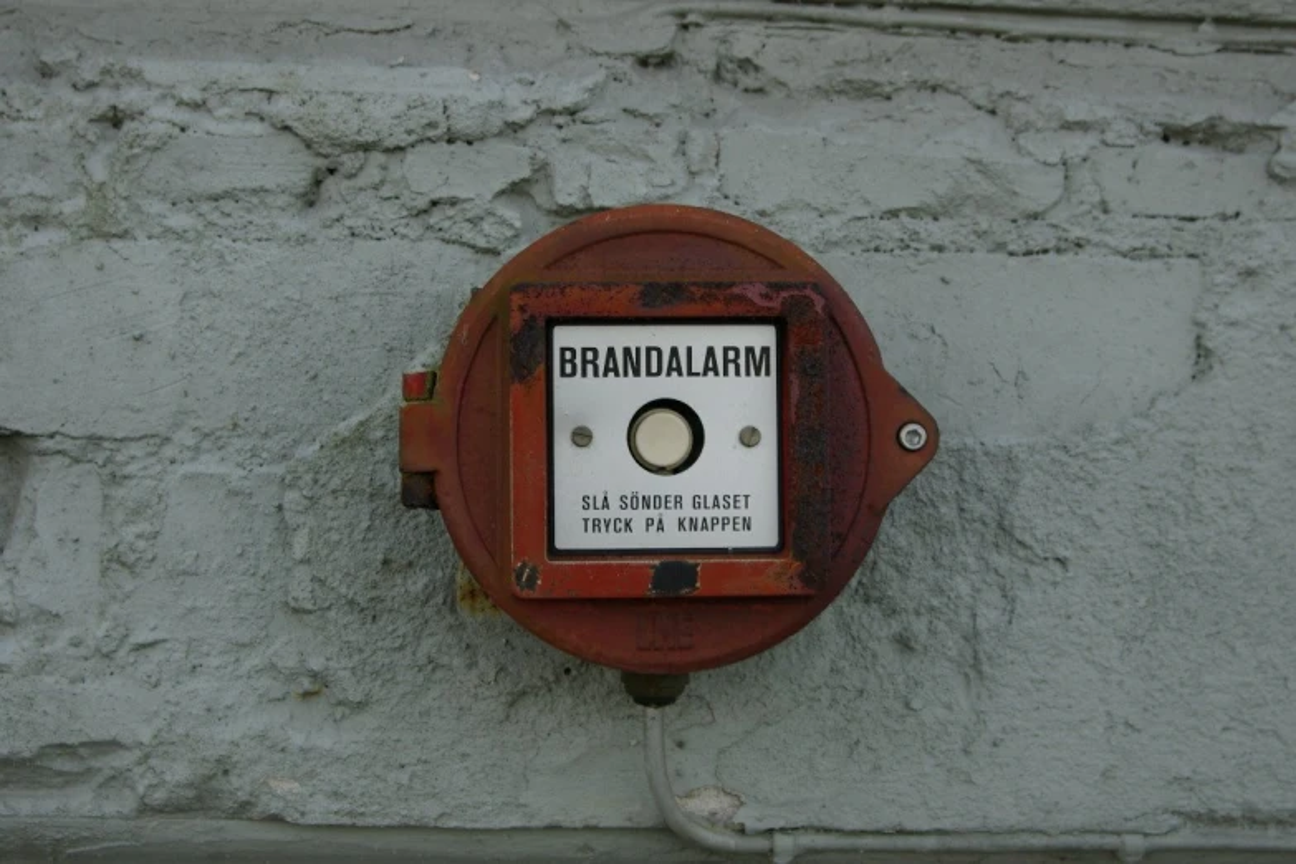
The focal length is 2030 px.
<question>Estimate depth: the red metal housing.</question>
<answer>70.7 cm</answer>
<question>Please tell me the depth of the white sign plate as seen from the camera.</question>
<answer>71.5 cm</answer>
<question>What's the camera's distance to the metal frame around sign?</question>
<answer>70.7 cm</answer>
<question>how far away is point (x=35, y=272) from the camera in this shot</question>
<answer>79.0 cm</answer>
<question>depth from camera for point (x=1240, y=515)</question>
<answer>79.3 cm</answer>
<question>distance the metal frame around sign at (x=657, y=563) and the white sign plate at (x=609, y=412)</question>
<answer>5.6 cm</answer>
<question>In this picture, how far from the camera is point (x=646, y=581)?</question>
<answer>70.6 cm</answer>
